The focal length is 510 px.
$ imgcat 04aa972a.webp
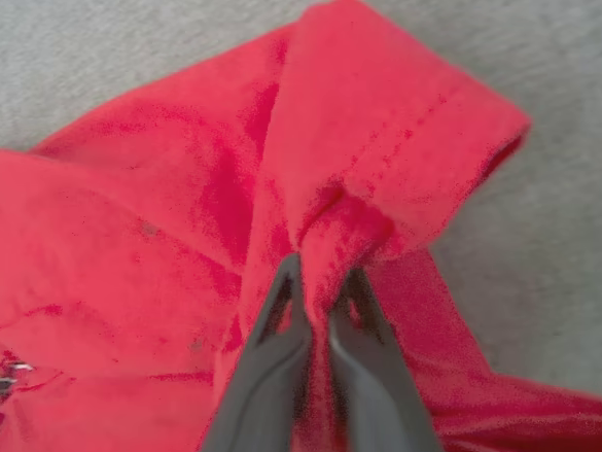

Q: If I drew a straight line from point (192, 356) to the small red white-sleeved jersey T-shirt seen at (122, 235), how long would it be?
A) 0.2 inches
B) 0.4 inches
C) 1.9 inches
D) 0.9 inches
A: C) 1.9 inches
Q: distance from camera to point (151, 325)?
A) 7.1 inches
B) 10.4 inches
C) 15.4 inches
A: A) 7.1 inches
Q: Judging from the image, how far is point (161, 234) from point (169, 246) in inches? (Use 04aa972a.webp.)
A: 0.2 inches.
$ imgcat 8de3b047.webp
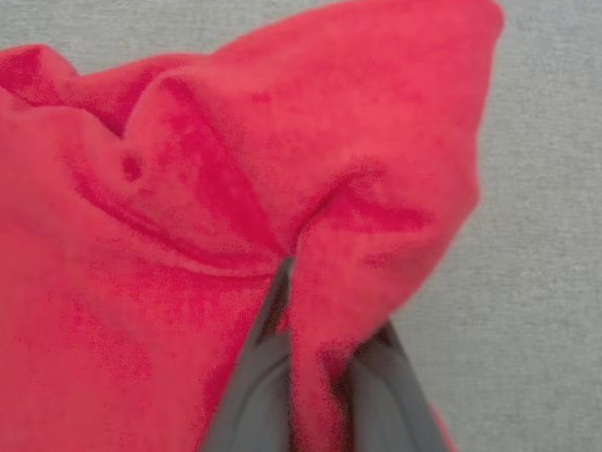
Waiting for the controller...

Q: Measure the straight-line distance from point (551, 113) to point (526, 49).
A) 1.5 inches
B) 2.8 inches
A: A) 1.5 inches
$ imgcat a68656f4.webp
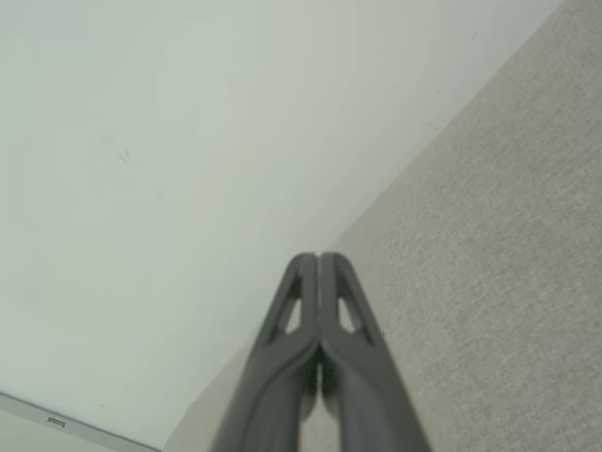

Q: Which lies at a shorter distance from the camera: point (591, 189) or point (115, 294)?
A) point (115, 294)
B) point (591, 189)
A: B) point (591, 189)
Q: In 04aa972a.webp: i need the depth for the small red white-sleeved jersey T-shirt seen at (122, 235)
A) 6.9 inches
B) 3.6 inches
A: A) 6.9 inches
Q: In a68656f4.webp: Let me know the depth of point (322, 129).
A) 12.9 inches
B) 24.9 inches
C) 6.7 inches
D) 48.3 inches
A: B) 24.9 inches
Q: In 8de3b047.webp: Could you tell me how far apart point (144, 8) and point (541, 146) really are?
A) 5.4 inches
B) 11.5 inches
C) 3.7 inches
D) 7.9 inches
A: D) 7.9 inches
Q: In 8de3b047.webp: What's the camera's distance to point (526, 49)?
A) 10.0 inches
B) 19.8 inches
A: A) 10.0 inches
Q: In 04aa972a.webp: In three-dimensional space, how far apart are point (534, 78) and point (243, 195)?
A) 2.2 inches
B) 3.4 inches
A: B) 3.4 inches
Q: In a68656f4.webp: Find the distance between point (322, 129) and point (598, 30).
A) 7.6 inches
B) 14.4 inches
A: B) 14.4 inches
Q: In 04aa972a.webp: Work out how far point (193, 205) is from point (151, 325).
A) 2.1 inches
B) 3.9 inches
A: A) 2.1 inches
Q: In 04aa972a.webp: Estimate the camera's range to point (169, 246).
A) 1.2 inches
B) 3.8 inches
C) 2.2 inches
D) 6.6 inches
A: D) 6.6 inches
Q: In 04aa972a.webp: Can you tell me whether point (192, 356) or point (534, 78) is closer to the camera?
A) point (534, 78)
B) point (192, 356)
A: A) point (534, 78)
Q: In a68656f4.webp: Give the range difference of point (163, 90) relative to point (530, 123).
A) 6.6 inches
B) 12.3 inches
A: B) 12.3 inches
